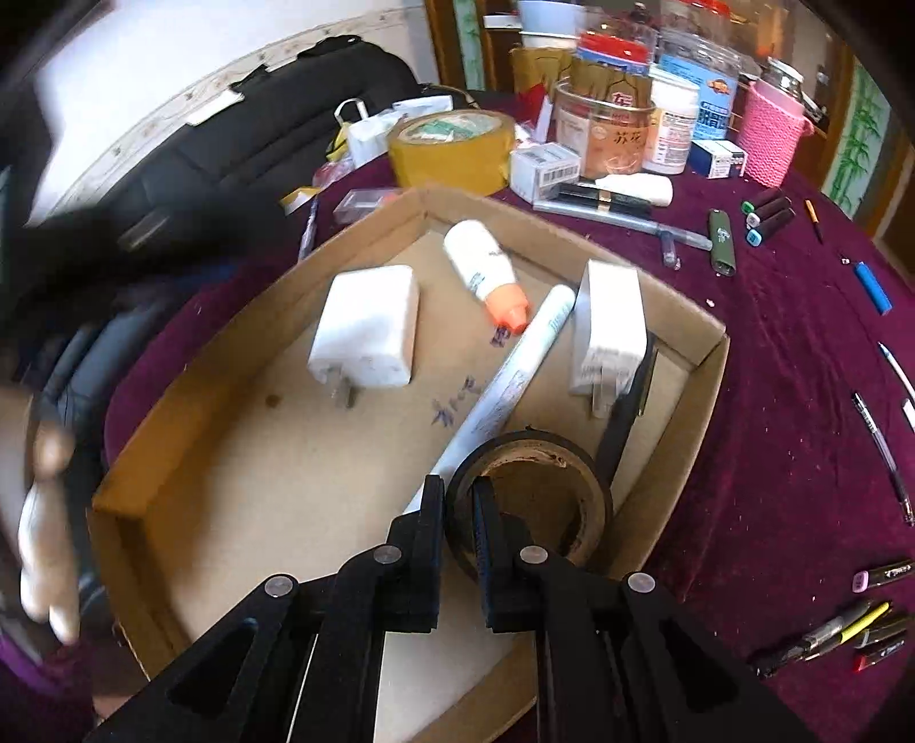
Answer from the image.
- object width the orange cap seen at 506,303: 2.0 centimetres
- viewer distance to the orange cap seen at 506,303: 16.8 centimetres
